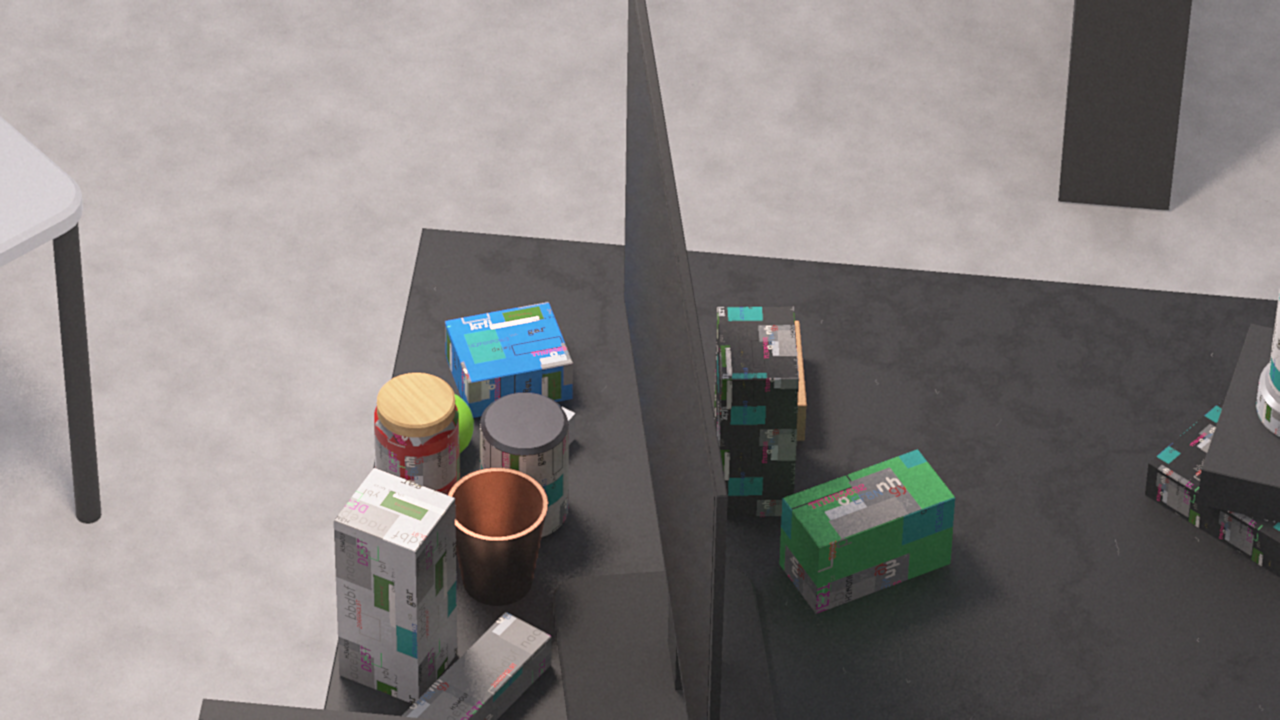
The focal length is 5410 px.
[INFO] depth to the jar located at x=418, y=431: 14.7 feet.
[INFO] sensor-to-box located at x=866, y=531 distance: 14.7 feet.
[INFO] closer to viewer the surface at x=9, y=499 vs the surface at x=344, y=655: The surface at x=344, y=655.
[INFO] the surface at x=823, y=585 depth (from camera): 14.8 feet.
[INFO] viewer distance to the can located at x=530, y=447: 14.8 feet.
